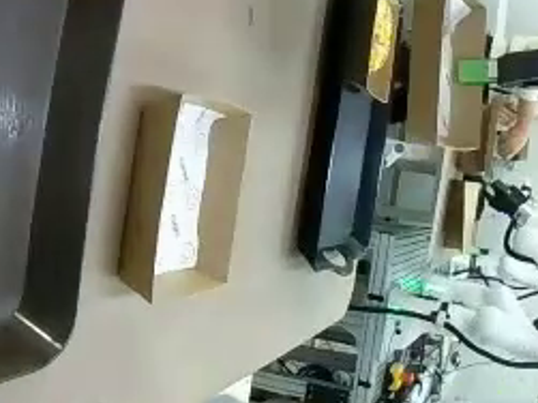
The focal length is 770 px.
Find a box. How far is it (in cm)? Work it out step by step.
Location: (228, 133)
Edges: (168, 297), (199, 98)
Span in pixels = sqrt((199 - 168)**2 + (297 - 98)**2) = 201 px
True span ~ 15.4 cm
Distance from the camera = focal length * true span / span in pixels = 770 * 15.4 / 201 = 59.0 cm
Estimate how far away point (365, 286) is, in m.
2.651
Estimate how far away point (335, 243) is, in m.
1.039
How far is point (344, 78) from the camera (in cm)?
94.0
